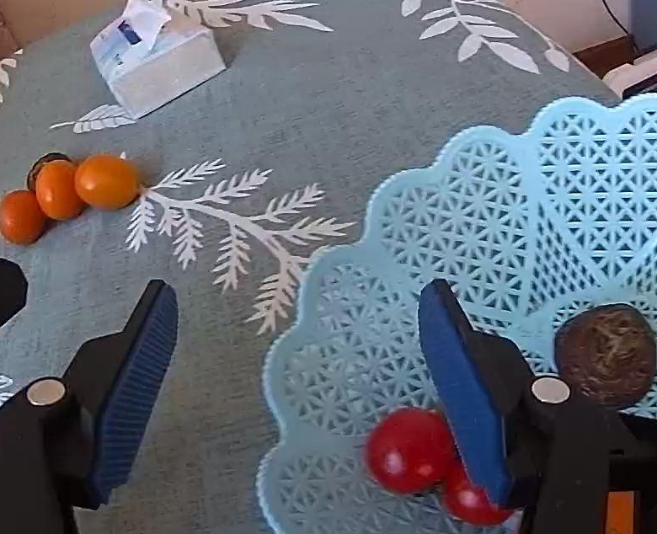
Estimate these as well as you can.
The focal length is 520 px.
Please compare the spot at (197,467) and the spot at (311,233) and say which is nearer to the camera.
the spot at (197,467)

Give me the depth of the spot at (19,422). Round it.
7cm.

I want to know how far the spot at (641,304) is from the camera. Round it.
19cm, roughly.

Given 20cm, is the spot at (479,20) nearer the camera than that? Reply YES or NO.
NO.

